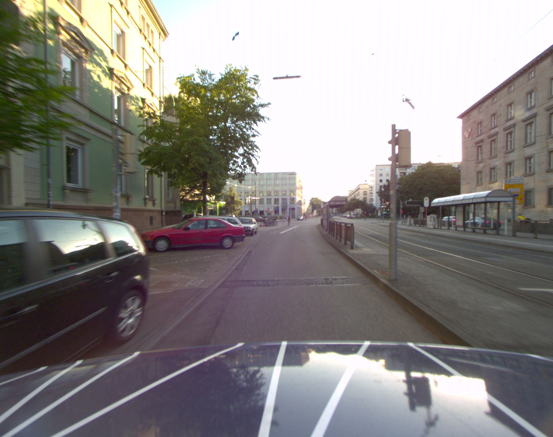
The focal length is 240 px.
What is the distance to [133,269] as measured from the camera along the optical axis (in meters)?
3.18

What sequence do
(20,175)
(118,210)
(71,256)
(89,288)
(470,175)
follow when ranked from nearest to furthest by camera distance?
(89,288), (71,256), (20,175), (118,210), (470,175)

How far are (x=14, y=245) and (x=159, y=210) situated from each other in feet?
60.9

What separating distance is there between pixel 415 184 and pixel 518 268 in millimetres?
75698

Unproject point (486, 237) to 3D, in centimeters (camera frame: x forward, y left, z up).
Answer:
(1554, -1380, -124)

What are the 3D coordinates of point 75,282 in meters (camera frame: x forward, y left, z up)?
(2.49, 1.98, -0.63)

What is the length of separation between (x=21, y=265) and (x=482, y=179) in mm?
53528

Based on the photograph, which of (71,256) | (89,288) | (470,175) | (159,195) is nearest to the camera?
(89,288)

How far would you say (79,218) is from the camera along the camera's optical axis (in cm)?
1115

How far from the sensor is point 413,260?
8.66 metres

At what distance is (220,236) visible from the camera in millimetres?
10987

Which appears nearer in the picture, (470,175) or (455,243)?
(455,243)

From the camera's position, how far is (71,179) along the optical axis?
457 inches

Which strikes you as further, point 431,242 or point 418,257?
point 431,242

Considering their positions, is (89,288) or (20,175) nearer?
(89,288)

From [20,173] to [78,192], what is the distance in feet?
8.05

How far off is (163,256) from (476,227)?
878 inches

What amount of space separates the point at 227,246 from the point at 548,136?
38487 millimetres

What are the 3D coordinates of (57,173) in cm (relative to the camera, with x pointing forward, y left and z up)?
(1012, 872, 181)

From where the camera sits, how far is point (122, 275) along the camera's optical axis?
301cm

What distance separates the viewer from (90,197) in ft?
38.9

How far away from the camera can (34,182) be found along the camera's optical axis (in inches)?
359

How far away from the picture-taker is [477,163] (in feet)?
133
